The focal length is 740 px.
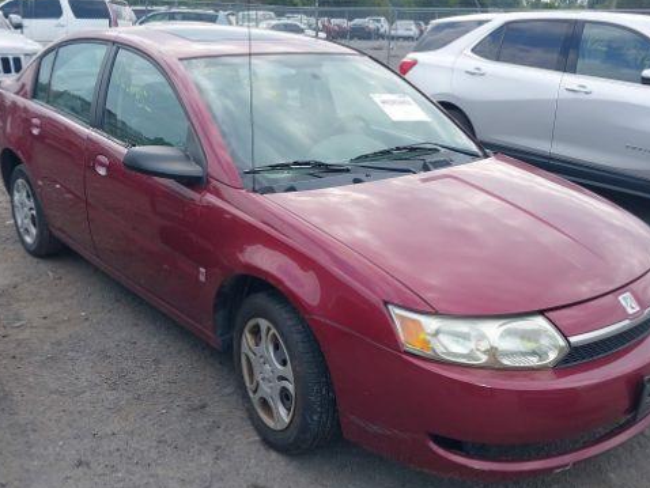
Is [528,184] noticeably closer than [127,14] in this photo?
Yes

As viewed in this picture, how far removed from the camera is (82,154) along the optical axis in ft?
13.6

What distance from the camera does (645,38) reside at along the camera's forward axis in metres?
6.20

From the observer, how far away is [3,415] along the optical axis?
10.8ft

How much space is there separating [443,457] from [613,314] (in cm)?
78

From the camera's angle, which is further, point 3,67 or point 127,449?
point 3,67

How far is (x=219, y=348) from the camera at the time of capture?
338 centimetres

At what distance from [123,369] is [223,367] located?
0.50 meters

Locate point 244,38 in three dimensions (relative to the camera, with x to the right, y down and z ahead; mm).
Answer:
(-439, -1115, 4072)

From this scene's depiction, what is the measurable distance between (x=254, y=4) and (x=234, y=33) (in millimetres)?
483

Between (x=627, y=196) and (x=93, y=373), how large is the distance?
5.38 metres

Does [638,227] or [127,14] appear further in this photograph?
[127,14]

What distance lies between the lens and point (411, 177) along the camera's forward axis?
335cm

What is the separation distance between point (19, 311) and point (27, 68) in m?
1.82

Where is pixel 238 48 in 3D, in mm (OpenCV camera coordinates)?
(-446, -1011, 3872)

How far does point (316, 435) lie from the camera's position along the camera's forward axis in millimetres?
2809

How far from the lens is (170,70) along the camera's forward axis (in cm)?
360

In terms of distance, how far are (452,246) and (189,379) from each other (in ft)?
5.18

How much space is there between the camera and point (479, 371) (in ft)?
7.78

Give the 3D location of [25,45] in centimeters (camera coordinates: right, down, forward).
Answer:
(-359, -238, 900)

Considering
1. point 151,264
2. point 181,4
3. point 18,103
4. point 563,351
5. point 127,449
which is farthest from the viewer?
point 181,4

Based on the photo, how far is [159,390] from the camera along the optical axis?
3523 mm

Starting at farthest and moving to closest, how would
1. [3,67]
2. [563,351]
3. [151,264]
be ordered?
1. [3,67]
2. [151,264]
3. [563,351]
